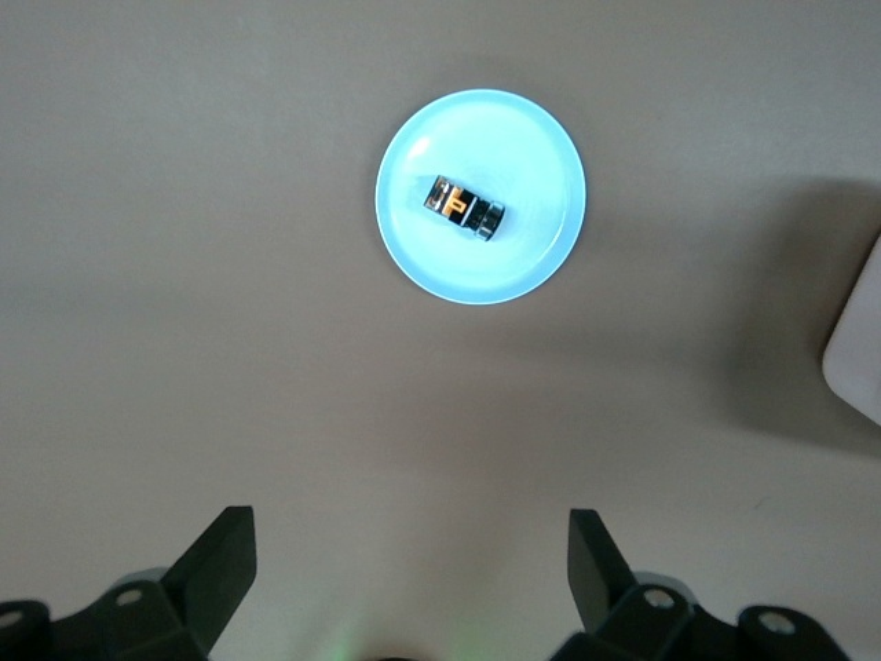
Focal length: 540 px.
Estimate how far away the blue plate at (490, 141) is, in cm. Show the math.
Physical size: about 18.6 cm
Edge pixels: (481, 90), (481, 303)
Size in pixels = 303 - 90 = 213 px
Distance = focal length * physical size / size in pixels = 540 * 18.6 / 213 = 47.2 cm
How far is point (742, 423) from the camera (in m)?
0.55
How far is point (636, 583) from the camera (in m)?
0.12
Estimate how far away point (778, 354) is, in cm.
52.9
